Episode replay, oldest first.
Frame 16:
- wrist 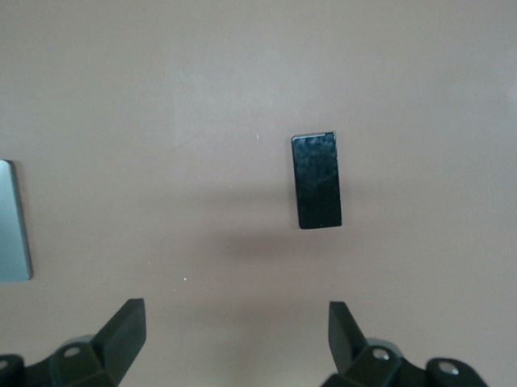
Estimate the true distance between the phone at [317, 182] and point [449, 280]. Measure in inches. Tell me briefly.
~12.0 inches
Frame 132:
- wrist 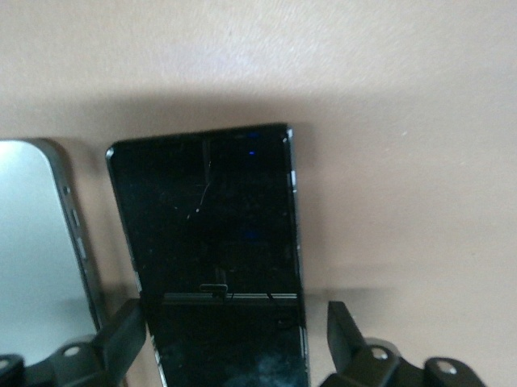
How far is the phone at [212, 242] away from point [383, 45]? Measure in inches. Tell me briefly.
4.0 inches
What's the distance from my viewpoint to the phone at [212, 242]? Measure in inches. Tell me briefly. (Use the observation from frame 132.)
The depth is 4.9 inches.
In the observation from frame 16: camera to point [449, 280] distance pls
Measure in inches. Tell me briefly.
It's 21.9 inches away.
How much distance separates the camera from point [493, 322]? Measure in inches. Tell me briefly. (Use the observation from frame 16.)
I'd estimate 22.5 inches.
